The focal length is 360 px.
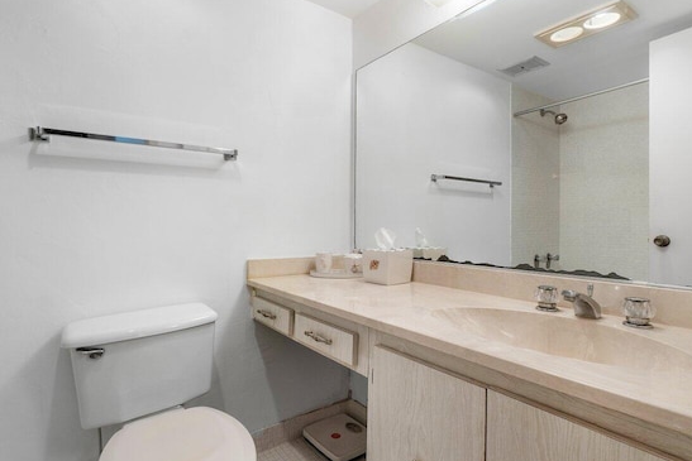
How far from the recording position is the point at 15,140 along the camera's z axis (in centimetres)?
114

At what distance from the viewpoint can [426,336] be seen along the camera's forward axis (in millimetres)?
761

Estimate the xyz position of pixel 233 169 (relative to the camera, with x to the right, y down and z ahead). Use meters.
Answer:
(-0.48, -0.26, 1.55)

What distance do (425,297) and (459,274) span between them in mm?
243

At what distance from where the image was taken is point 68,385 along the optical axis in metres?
1.20

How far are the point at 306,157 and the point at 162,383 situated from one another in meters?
1.14

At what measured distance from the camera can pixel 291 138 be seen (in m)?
1.73

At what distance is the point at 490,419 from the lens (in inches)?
26.2

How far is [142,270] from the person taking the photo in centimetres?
134

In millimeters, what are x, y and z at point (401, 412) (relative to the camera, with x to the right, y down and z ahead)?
(134, 437, 848)

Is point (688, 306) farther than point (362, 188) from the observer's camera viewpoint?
No

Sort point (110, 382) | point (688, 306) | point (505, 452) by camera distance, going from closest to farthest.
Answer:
point (505, 452) → point (688, 306) → point (110, 382)

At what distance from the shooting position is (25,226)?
1.14 metres

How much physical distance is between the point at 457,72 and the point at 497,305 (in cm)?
95

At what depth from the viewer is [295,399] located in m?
1.71

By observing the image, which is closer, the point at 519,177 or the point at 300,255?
the point at 519,177

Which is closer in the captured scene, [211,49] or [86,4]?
[86,4]

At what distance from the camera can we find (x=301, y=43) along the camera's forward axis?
1.76 m

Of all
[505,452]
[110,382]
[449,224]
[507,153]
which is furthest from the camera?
[449,224]

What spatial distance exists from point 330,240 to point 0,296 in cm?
126

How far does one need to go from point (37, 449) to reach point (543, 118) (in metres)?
1.97

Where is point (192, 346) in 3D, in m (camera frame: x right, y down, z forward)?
(-0.52, 0.40, 1.22)

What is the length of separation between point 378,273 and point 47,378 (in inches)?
47.4
